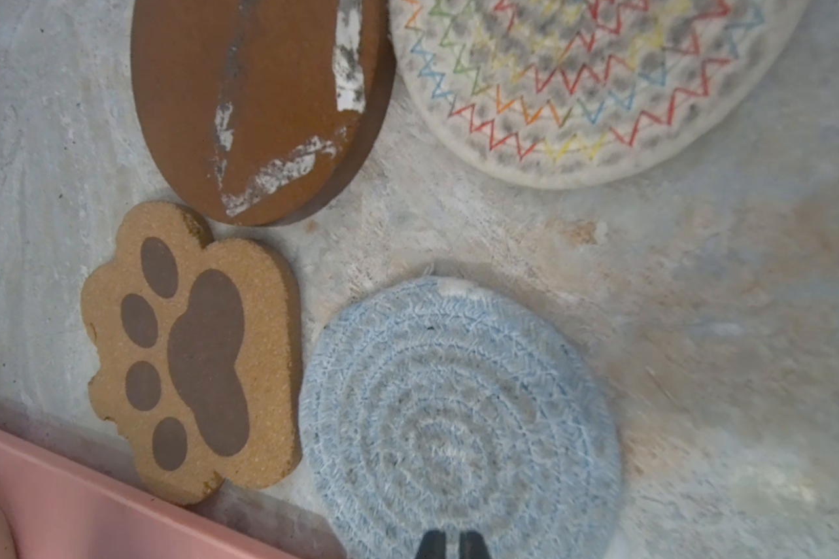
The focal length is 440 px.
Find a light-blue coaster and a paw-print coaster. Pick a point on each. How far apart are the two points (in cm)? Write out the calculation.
Light-blue coaster: at (456, 425), depth ≈ 13.9 cm
Paw-print coaster: at (191, 306), depth ≈ 18.2 cm
Offset across the image ≈ 11.5 cm
Depth offset = 18.2 − 13.9 = 4.3 cm
Straight-line distance = √(offset across the image² + depth offset²) = √(11.5² + 4.3²) = 12.3 cm
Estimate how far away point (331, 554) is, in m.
0.17
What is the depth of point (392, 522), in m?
0.15
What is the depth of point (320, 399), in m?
0.16
